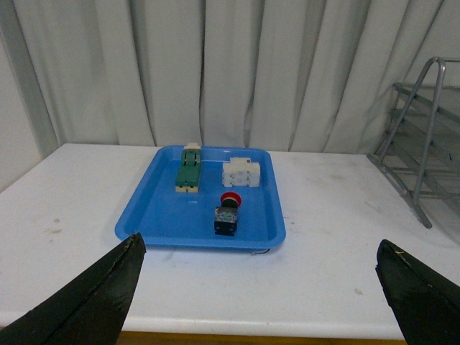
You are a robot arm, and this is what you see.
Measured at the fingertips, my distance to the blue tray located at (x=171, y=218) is 420 millimetres.
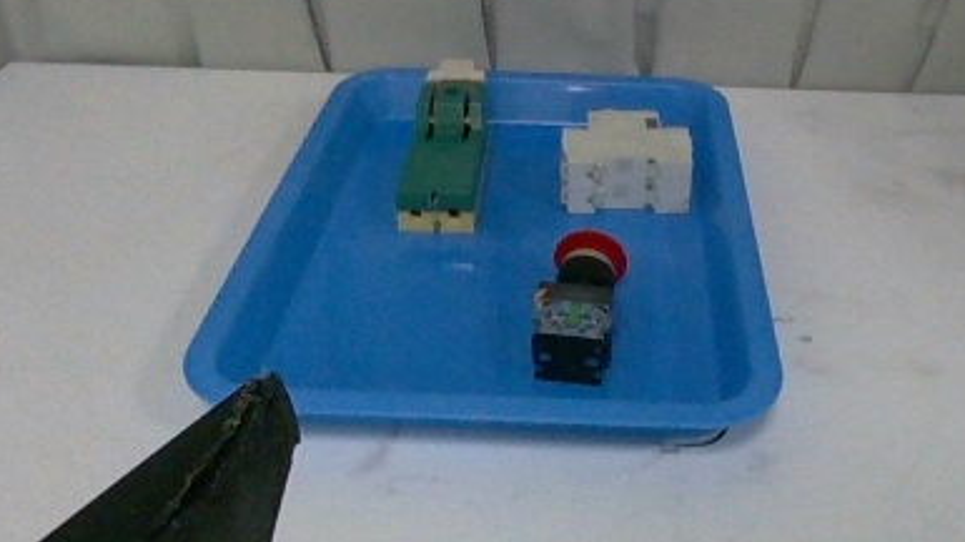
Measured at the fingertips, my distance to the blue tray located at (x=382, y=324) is 420 millimetres.
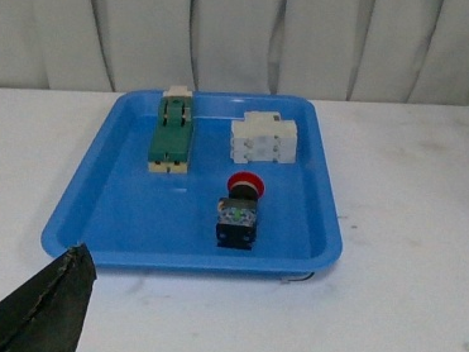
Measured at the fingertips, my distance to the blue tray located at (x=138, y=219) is 421 millimetres.
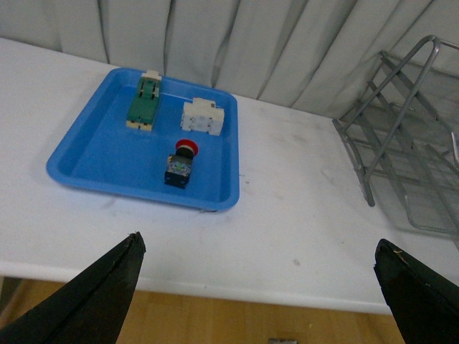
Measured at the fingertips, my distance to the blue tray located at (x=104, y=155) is 397 millimetres.
